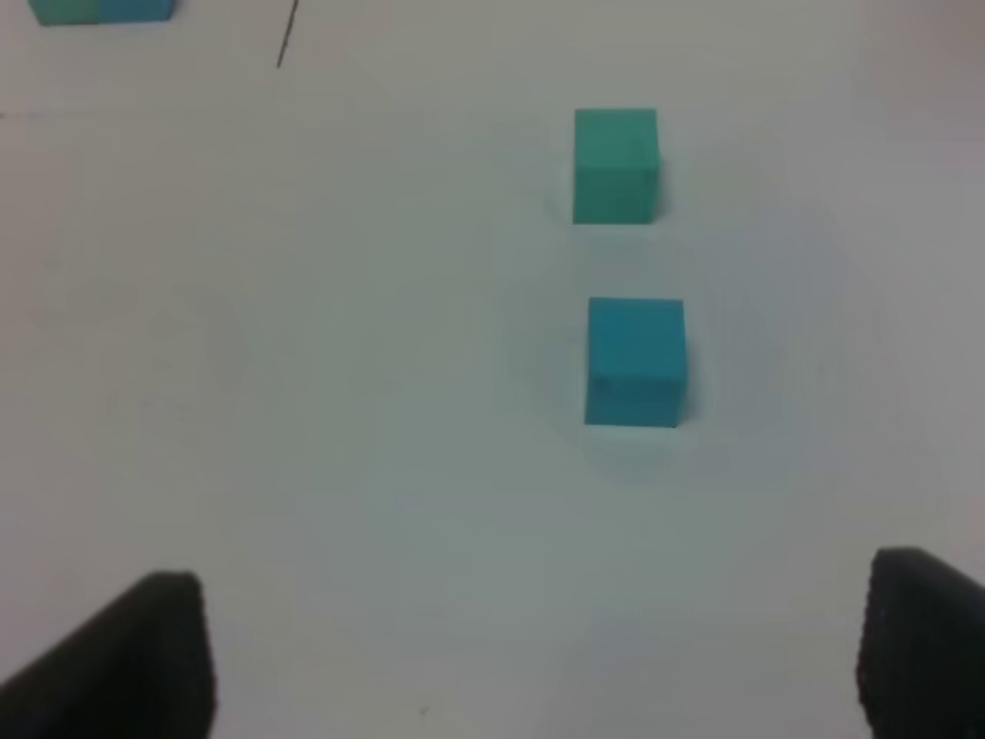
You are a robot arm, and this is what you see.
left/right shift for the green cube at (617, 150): Right 67 millimetres
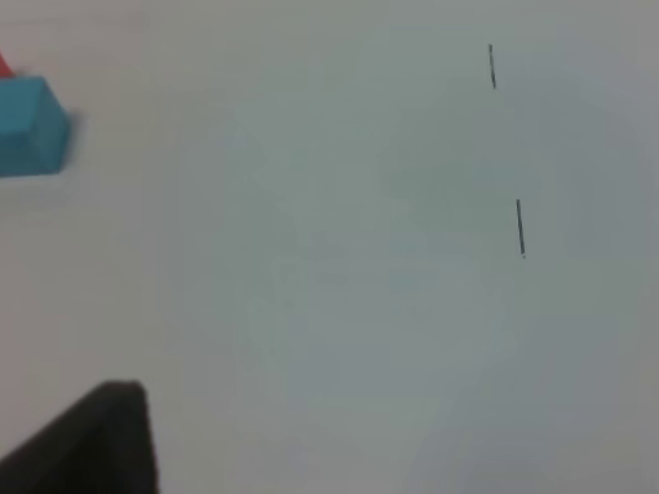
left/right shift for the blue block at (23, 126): Left 189 millimetres
